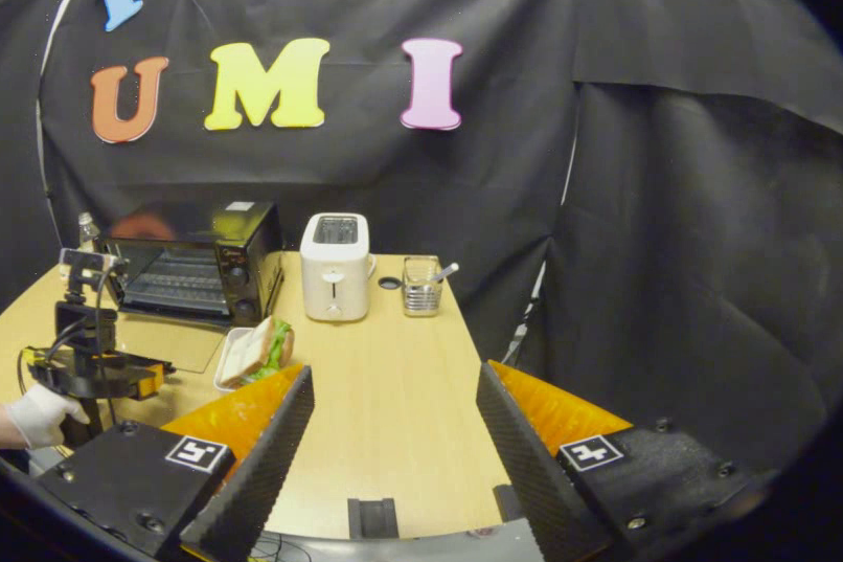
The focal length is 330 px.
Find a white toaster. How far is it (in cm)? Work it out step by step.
Position in the image: (335, 244)
Edges: (301, 266), (373, 266)
Size in the image = 373 - 301 = 72 px
Actual size: about 13.7 cm
Distance = focal length * actual size / size in the image = 330 * 13.7 / 72 = 62.8 cm
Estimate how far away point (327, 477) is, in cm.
32.5
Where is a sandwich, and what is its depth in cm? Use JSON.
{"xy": [270, 349], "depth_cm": 42.9}
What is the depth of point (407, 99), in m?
0.87
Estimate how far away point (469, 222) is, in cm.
102.1
